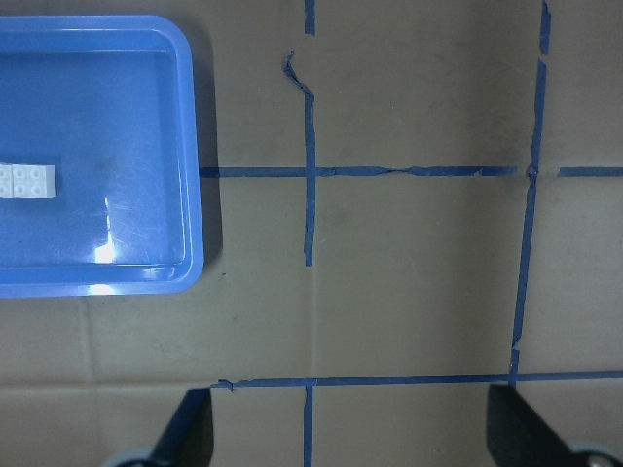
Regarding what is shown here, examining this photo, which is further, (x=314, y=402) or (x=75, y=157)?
(x=314, y=402)

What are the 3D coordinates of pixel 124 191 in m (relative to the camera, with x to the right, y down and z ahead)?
(-0.199, -0.040, 0.464)

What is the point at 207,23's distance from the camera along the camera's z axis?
436 mm

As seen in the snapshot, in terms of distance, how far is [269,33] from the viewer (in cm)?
44.0

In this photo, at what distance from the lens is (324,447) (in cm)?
53.1

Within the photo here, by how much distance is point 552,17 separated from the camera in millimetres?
449

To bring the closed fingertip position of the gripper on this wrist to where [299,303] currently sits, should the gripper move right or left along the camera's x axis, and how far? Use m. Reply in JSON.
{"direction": "left", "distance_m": 0.031}

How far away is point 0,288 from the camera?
454 mm

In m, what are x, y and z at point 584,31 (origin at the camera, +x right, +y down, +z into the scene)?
(0.271, -0.202, 0.453)

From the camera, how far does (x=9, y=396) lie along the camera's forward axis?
0.503m

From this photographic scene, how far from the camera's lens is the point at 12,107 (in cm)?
44.4

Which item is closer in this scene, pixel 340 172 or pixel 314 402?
pixel 340 172

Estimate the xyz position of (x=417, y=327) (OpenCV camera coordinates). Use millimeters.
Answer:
(112, 109, 507)

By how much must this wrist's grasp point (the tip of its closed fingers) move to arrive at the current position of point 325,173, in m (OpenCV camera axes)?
(-0.002, -0.119, 0.309)

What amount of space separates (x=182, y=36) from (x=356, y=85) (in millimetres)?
171

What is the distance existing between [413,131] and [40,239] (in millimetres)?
405

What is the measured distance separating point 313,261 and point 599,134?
1.084 ft

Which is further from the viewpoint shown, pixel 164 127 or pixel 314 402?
pixel 314 402

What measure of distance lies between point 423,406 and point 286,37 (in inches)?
17.05

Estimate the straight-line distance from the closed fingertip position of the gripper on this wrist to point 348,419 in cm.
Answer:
40.1

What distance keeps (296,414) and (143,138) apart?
349mm

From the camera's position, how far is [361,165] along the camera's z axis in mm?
469

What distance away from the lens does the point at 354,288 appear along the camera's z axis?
495 millimetres

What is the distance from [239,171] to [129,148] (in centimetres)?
11.3

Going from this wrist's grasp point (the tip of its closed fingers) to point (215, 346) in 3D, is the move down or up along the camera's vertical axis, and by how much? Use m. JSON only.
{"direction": "down", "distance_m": 0.070}
